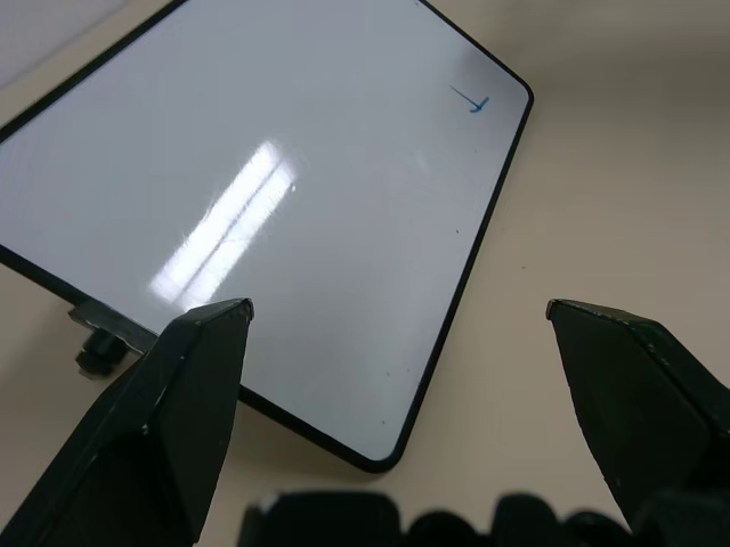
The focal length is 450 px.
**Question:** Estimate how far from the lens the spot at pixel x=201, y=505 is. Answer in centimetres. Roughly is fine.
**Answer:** Approximately 7 centimeters

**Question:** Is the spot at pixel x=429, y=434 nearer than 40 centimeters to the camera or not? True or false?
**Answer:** True

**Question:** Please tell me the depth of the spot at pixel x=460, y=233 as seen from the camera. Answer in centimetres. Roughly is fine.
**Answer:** Approximately 24 centimeters

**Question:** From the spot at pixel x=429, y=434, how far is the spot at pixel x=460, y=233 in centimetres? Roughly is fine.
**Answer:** Approximately 11 centimeters

